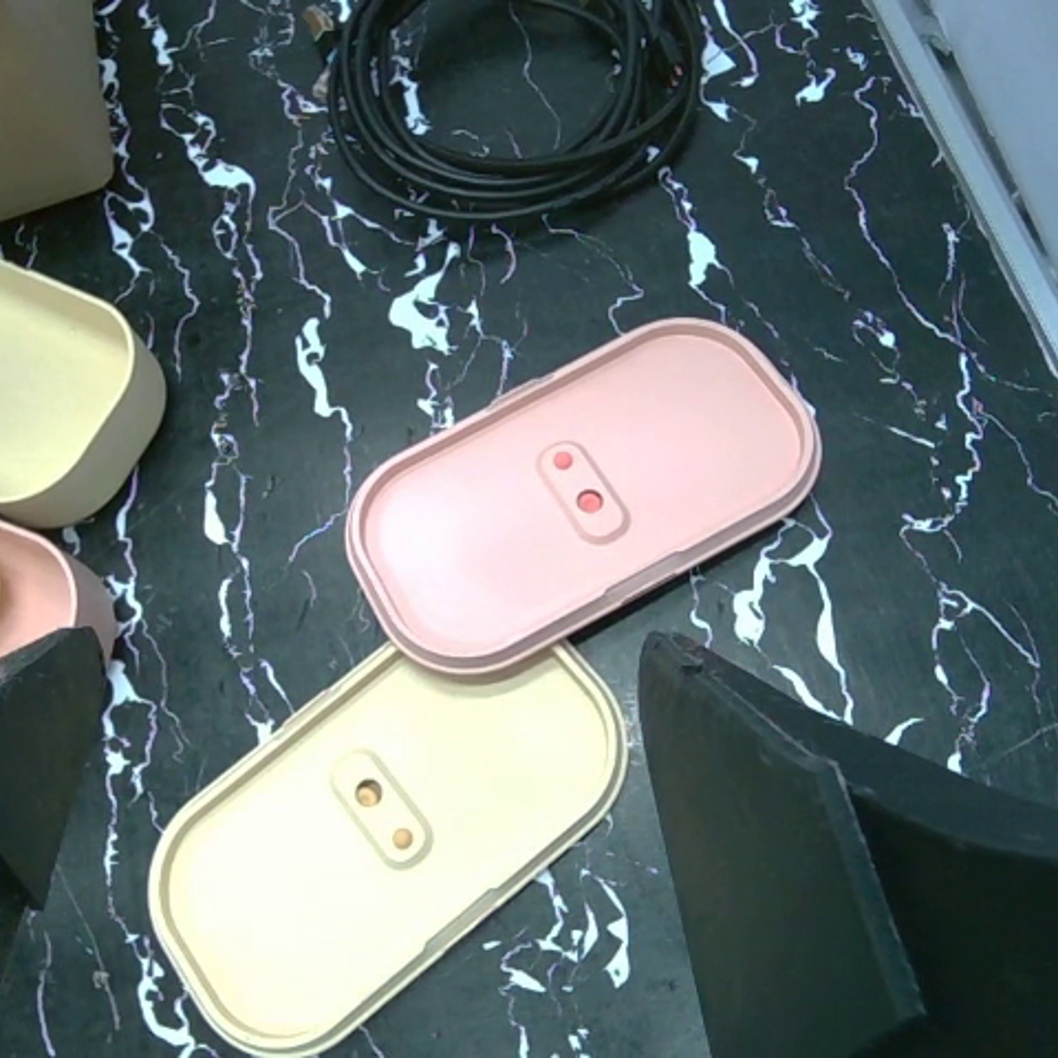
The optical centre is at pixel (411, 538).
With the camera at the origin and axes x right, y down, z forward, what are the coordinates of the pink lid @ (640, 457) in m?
(0.092, -0.033, 0.384)
